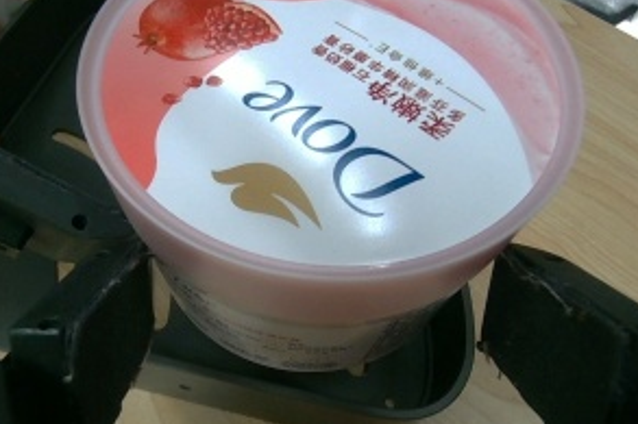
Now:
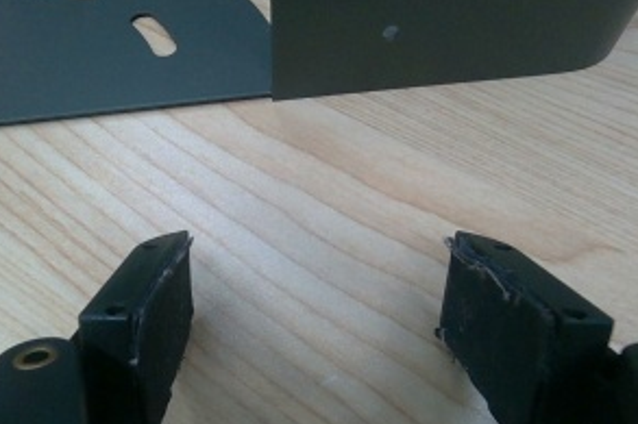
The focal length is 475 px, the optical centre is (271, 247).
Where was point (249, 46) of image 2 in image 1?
[191, 337]
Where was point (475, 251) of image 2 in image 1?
on the gripper
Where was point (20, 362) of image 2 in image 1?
on the gripper
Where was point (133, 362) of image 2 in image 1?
on the gripper
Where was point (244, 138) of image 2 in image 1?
out of view
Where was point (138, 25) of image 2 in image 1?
hidden
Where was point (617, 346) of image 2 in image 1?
on the gripper
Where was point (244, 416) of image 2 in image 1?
out of view
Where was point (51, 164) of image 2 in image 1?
out of view
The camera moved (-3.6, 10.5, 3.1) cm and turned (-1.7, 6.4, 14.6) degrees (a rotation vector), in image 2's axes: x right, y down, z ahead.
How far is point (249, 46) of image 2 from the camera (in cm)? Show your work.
Same point in image 1: (191, 337)
Lens distortion: small
With the camera's turn undone = (191, 337) rotated by (1.7, -6.4, -14.6) degrees = (161, 349)
Disparity in y = 349 - 46 = 303 px
Pixels from centre = 349 - 247 = 102 px
Depth = (focal length * move down - pixels from centre * move ahead) / disparity = (475 * 10.5 - 102 * 3.1) / 303 = (4987.5 - 316.2) / 303 = 4671.3 / 303 = 15.4 cm
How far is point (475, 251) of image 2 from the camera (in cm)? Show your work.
Same point in image 1: it moves with the camera, so can't triangulate
Depth: about 8.1 cm
